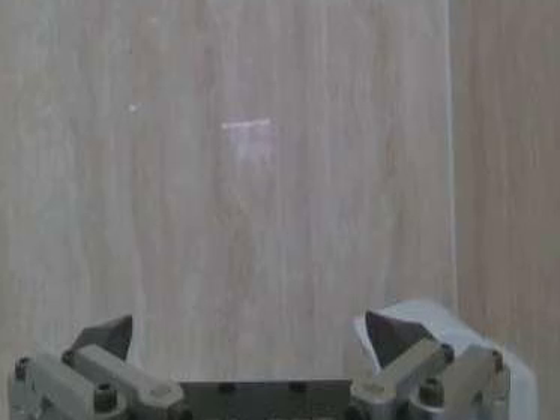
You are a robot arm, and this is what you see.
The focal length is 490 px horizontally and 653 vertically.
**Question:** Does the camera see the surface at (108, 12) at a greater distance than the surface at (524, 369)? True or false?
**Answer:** true

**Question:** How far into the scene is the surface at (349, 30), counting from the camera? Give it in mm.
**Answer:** about 581 millimetres

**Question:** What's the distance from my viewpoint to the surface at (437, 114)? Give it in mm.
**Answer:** about 597 millimetres

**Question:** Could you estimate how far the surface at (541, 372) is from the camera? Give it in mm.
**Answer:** about 466 millimetres

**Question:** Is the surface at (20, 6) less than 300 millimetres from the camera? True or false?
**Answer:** false

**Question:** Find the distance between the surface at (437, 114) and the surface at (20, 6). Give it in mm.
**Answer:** about 504 millimetres

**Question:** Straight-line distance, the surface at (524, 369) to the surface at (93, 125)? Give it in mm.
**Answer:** about 483 millimetres

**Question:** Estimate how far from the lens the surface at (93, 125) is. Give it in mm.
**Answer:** about 547 millimetres

